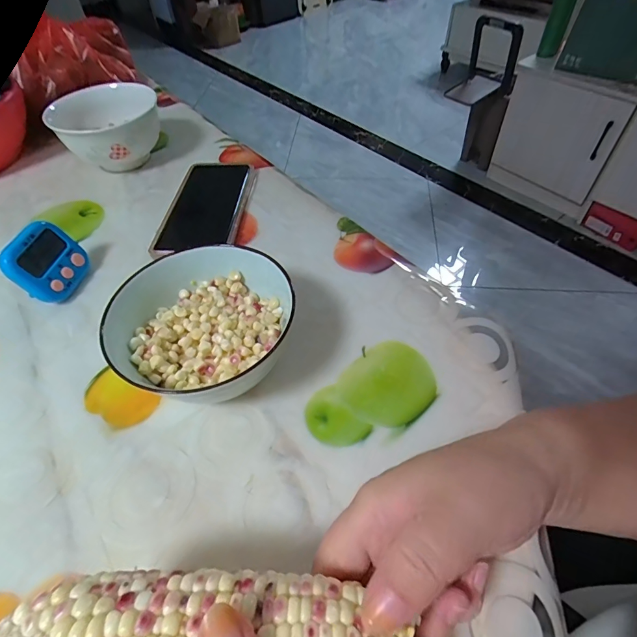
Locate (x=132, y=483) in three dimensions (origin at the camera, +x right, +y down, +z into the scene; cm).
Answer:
(-12.0, 10.7, 25.1)

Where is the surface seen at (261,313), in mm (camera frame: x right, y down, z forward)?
(-42, -4, 290)

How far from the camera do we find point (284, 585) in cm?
15.7

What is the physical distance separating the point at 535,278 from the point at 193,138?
1397 mm

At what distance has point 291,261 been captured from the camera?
372 mm

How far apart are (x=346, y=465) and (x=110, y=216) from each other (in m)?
0.372

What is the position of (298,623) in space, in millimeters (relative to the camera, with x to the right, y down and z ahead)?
(-7, 114, 146)

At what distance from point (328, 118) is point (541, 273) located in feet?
4.355

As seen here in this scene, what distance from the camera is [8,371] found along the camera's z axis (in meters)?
0.311

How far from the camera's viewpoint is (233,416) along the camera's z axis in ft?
0.905

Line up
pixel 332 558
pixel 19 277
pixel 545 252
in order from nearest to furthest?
pixel 332 558 → pixel 19 277 → pixel 545 252

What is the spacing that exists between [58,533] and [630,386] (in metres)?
1.452

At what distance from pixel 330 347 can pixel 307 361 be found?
0.075ft

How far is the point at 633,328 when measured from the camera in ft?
4.293

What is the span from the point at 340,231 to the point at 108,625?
33.9cm

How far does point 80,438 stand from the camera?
0.272m

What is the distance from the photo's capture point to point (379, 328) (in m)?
0.319

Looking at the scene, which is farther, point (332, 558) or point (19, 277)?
point (19, 277)

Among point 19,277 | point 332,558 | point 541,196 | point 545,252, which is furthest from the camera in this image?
point 541,196

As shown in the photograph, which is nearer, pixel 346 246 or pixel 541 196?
pixel 346 246

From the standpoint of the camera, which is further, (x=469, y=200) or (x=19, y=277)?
(x=469, y=200)

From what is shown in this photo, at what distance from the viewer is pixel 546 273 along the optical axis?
1.522 m

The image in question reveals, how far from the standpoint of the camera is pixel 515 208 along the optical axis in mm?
1760
